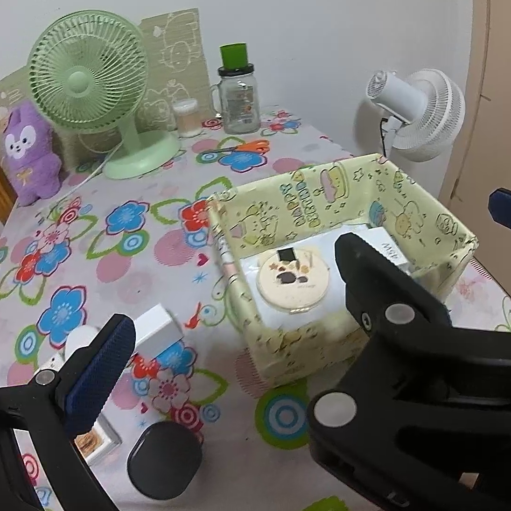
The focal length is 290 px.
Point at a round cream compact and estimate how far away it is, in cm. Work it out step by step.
Position in the image: (294, 278)
Edges: (257, 280), (329, 280)
Size in pixels = 329 - 257 = 72 px
Actual size: about 7.2 cm
Depth = focal length * actual size / size in pixels = 290 * 7.2 / 72 = 29.0 cm
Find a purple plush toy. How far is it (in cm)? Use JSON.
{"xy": [34, 166], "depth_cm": 45.3}
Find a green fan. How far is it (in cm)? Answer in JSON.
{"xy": [89, 61], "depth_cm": 30.8}
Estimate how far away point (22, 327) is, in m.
0.28
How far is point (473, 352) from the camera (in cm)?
4.0
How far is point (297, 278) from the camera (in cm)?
27.9
